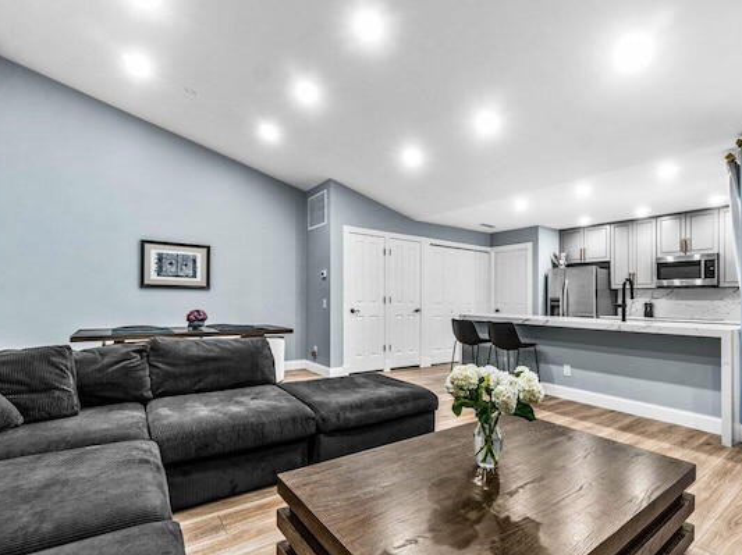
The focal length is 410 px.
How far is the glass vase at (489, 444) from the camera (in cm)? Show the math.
Edge pixels: (493, 420), (493, 470)
True size ≈ 19.0 cm
Apparent size = 470 - 420 = 50 px
Depth = focal length * true size / apparent size = 410 * 19.0 / 50 = 155.8 cm
